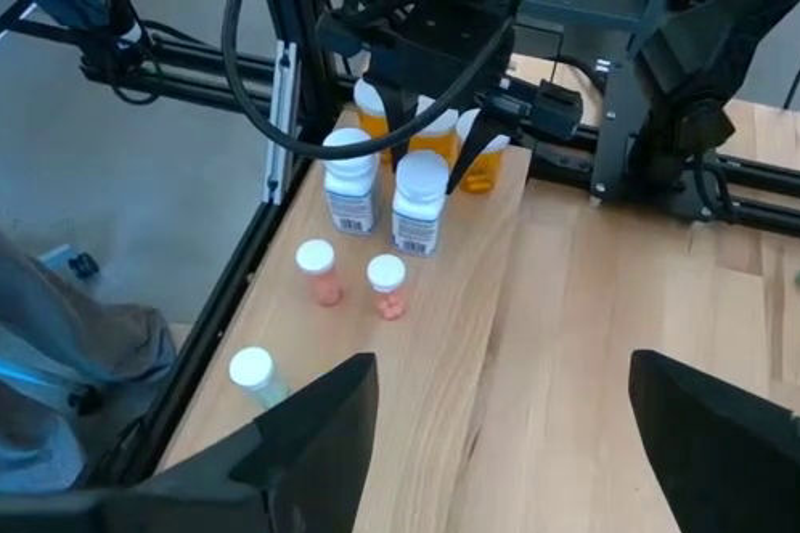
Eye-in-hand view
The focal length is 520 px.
With respect to the picture, does the white bottle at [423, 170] head down or up to reach the white cap at [387, 272]?
Answer: down
Should the gripper move right or left so that it ends up closer to the white cap at [387, 272]?
Answer: left
For the gripper to distance itself from the white bottle, does it need to move left or right?
Answer: right
